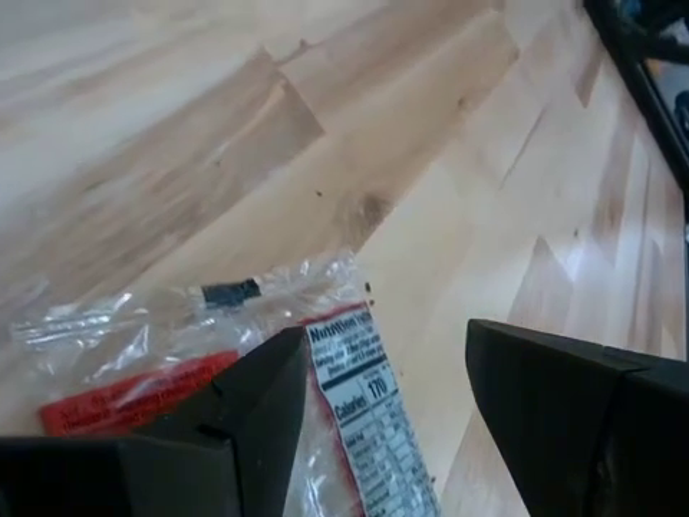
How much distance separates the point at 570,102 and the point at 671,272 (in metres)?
0.215

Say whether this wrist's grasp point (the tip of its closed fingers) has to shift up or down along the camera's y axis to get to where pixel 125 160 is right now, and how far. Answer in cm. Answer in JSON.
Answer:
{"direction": "up", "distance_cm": 4.7}

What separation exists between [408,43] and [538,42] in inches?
8.47

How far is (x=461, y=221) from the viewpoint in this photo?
0.239 meters

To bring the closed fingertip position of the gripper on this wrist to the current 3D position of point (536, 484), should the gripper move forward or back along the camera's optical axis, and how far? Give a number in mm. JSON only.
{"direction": "back", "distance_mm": 32}

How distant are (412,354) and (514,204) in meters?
0.146

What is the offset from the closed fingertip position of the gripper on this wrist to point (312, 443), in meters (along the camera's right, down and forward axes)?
(-0.019, 0.035, 0.029)

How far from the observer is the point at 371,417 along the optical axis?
0.518 feet

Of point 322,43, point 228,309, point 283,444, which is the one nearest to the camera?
point 283,444

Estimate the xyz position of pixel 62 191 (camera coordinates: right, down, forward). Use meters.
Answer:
(-0.070, -0.017, 0.114)

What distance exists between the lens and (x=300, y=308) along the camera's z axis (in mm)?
153

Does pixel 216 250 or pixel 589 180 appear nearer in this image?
pixel 216 250

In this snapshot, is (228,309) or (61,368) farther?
(228,309)

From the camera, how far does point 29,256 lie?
10.5cm

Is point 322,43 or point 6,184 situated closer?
point 6,184

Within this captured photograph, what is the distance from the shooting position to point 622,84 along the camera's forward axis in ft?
1.911

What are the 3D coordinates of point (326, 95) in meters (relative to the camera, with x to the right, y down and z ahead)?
(-0.008, -0.068, 0.194)

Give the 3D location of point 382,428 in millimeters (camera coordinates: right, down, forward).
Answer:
(13, 59, 160)

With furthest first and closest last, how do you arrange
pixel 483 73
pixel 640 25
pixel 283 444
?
pixel 640 25
pixel 483 73
pixel 283 444

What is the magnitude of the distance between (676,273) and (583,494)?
0.533 m

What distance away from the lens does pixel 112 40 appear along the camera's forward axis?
0.135 metres

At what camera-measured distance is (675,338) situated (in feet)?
1.382

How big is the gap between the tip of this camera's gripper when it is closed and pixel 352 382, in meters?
0.053

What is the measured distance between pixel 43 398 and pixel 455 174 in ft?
0.685

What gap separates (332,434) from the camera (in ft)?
0.475

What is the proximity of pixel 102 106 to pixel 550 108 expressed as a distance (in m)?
0.351

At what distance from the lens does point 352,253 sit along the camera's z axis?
7.03 inches
